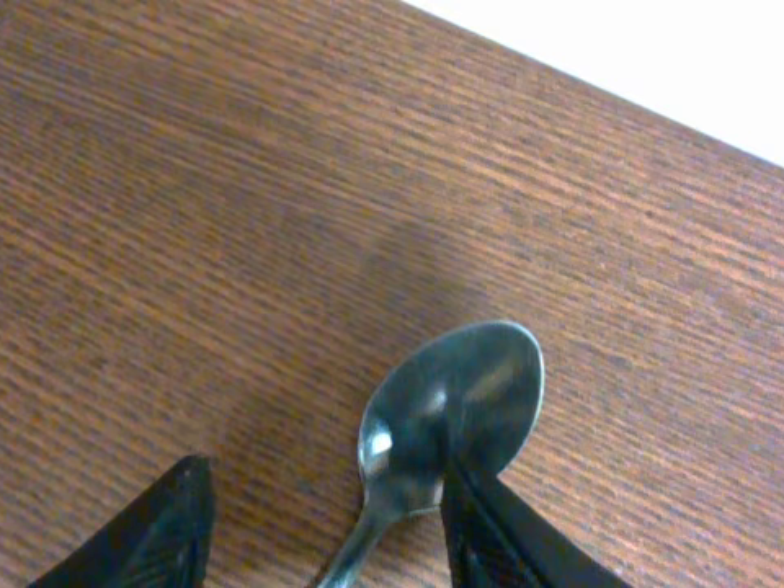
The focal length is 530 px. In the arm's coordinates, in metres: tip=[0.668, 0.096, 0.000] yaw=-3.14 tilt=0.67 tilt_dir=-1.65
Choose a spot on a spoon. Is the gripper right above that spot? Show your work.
Spoon: pixel (451, 407)
Going straight down, the gripper lands at: (324, 478)
Offset right in the image: about 0.023 m
Offset up in the image: about 0.013 m
Image right, in the arm's axes = (cos(yaw), sin(yaw)) = (cos(-3.14), sin(-3.14)) = (-1.000, -0.002)
Image up, in the arm's axes = (-sin(yaw), cos(yaw)) = (0.002, -1.000)
Move = offset right * image right + offset up * image up = 0.023 * (-1.000, -0.002) + 0.013 * (0.002, -1.000) = (-0.023, -0.013) m
New position = tip + move = (0.668, 0.096) + (-0.023, -0.013) = (0.645, 0.083) m
Distance to move = sqrt((-0.023)^2 + (-0.013)^2) = 0.026 m
Lined up (within 0.02 m)? 0.026 >= 0.02, so no
